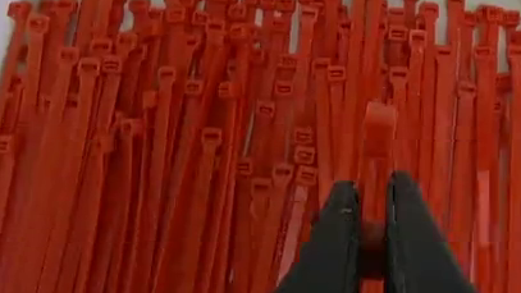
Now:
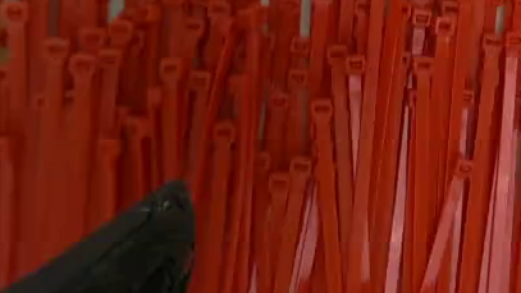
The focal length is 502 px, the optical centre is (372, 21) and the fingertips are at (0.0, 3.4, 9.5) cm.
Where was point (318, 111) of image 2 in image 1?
[301, 118]
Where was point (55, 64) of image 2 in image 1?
[64, 70]
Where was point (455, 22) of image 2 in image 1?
[429, 36]
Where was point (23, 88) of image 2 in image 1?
[35, 94]
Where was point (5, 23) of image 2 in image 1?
[28, 37]
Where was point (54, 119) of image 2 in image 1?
[57, 119]
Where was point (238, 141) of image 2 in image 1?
[224, 145]
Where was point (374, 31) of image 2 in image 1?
[354, 45]
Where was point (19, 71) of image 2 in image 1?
[34, 77]
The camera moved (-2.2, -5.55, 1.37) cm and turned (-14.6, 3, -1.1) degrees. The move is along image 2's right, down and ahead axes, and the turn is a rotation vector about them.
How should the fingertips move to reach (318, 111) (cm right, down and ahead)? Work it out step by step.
In image 1: (301, 118)
Lens distortion: small
Without the rotation = (301, 118) rotated by (14.6, -3, 1.1) degrees = (275, -13)
Shift in y = -13 - 111 = -124 px
Pixels from centre = -13 - 21 = -34 px
Depth = (focal length * move down - pixels from centre * move ahead) / shift = (502 * (-5.55) - (-34) * 1.37) / (-124) = (-2786.1 - (-46.58)) / (-124) = -2739.52 / (-124) = 22.1 cm
Right of the camera = (x - centre x) * depth / focal length = (318 - 372) * 22.1 / 502 = -2.4 cm
Down from the camera = (y - centre y) * depth / focal length = (111 - 21) * 22.1 / 502 = 4.0 cm
Offset = (right, down, depth) - fingertips = (-2.4, 4.0, 22.1) - (0.0, 3.4, 9.5) = (-2.4, 0.6, 12.6) cm
If I closed now, would that point be between the fingertips? no
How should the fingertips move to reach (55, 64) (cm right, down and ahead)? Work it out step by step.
In image 1: (64, 70)
Lens distortion: small
Without the rotation = (64, 70) rotated by (14.6, -3, 1.1) degrees = (24, -66)
Shift in y = -66 - 64 = -130 px
Pixels from centre = -66 - 21 = -87 px
Depth = (focal length * move down - pixels from centre * move ahead) / shift = (502 * (-5.55) - (-87) * 1.37) / (-130) = (-2786.1 - (-119.19)) / (-130) = -2666.91 / (-130) = 20.5 cm
Right of the camera ~ -13.1 cm
Down from the camera ~ 1.8 cm
Offset = (right, down, depth) - fingertips = (-13.1, 1.8, 20.5) - (0.0, 3.4, 9.5) = (-13.1, -1.6, 11.0) cm
If I closed now, would that point be between the fingertips? no
